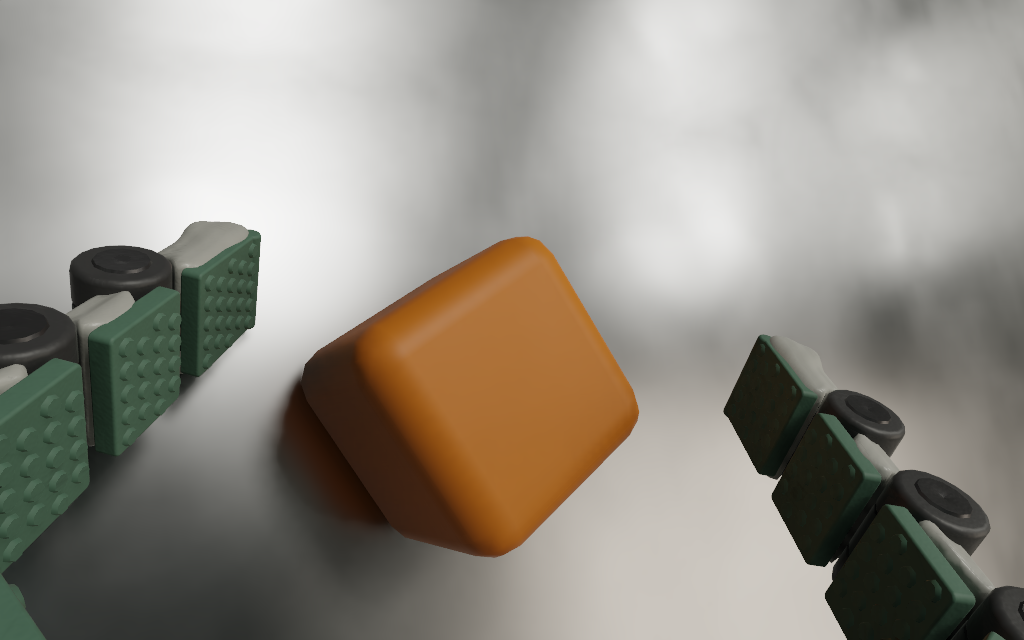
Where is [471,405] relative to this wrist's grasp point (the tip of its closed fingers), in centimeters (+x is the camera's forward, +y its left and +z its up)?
(-3.2, 0.4, -1.5)

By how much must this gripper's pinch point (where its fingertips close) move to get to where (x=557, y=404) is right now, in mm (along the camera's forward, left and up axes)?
(-23, -12, -16)

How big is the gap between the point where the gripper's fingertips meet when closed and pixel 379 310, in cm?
3.4

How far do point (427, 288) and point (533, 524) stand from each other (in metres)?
0.048

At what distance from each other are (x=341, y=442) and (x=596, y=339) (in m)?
0.059

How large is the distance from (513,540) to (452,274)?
5.0cm

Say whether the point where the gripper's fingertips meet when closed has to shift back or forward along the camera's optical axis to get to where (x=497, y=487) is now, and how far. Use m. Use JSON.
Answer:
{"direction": "back", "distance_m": 0.032}

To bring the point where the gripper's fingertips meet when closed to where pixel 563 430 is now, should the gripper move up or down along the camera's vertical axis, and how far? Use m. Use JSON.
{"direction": "down", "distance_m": 0.021}

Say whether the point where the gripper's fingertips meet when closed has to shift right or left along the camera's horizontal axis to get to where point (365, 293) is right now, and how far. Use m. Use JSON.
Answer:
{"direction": "left", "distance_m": 0.033}

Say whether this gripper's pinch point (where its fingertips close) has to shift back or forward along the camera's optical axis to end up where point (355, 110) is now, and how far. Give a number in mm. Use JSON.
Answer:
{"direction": "forward", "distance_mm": 21}

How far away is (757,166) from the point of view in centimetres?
25.5

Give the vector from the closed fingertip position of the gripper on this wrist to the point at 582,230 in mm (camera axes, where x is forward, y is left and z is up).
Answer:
(54, -25, 28)

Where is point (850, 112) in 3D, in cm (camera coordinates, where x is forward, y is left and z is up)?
(29.8, -15.2, 9.3)

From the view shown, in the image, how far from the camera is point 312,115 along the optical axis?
0.165m

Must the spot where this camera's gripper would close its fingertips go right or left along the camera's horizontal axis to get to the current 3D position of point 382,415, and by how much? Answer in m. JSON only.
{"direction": "left", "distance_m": 0.019}

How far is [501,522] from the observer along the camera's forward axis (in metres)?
0.117

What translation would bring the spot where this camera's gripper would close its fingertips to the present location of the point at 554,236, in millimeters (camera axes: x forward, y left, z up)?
(48, -16, 25)

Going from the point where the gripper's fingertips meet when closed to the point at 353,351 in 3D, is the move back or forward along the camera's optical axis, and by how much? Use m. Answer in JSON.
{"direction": "back", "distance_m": 0.034}

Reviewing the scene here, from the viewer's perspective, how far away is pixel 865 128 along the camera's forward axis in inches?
11.88

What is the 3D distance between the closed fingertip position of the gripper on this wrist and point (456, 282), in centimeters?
2.8
